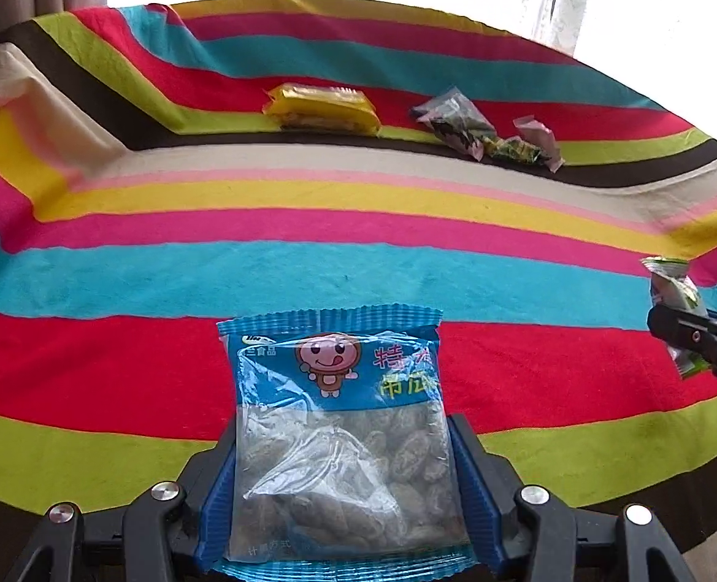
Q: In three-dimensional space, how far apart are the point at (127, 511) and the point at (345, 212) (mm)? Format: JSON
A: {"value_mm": 237}
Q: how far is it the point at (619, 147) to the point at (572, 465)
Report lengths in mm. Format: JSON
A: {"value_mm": 492}
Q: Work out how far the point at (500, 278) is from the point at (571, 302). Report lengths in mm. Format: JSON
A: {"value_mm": 56}
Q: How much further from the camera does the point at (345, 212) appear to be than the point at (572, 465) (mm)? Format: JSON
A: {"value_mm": 127}
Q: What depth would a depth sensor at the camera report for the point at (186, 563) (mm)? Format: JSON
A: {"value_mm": 57}
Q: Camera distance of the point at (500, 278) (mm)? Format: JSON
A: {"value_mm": 236}
